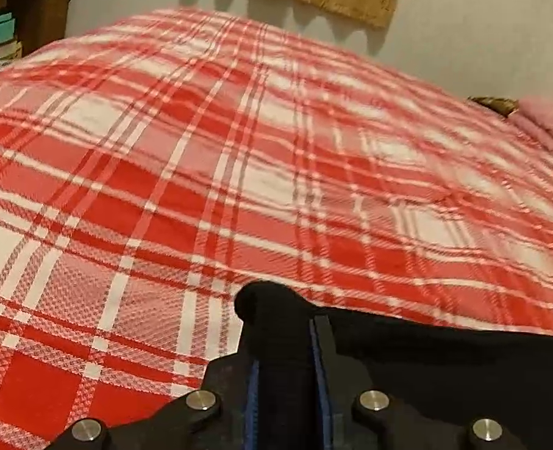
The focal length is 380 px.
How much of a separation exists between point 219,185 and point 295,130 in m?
0.18

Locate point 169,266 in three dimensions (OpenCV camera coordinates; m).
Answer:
(-0.060, 0.023, 0.207)

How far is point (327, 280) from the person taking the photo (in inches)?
9.72

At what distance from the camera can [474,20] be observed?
5.834 ft

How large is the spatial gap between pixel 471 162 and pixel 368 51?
165.1cm

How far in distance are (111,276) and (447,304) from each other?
9.23 inches

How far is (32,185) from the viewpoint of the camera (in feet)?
0.67

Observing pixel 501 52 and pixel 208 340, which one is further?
pixel 501 52

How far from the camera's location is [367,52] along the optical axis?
1973 millimetres

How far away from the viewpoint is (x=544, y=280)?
352 mm

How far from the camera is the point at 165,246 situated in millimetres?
217

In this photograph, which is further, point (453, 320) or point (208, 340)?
point (453, 320)

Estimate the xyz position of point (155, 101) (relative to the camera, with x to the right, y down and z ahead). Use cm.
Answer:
(-12.4, -12.7, 35.7)

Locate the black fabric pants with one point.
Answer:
(522, 395)

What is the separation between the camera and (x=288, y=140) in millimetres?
403

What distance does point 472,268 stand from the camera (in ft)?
1.04

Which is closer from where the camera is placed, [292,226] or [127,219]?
[127,219]

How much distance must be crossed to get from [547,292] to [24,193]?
48.7cm
